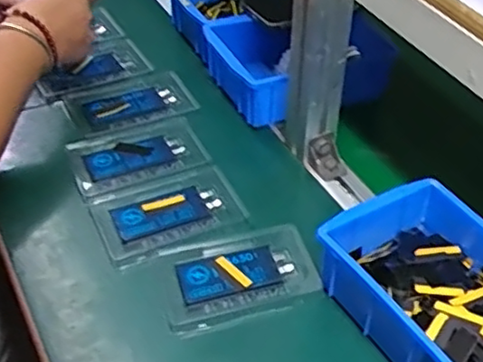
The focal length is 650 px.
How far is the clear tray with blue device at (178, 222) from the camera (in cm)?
60.8
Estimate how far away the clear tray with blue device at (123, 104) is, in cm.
72.5
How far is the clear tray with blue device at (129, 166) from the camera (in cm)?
66.2
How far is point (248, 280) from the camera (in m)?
0.557
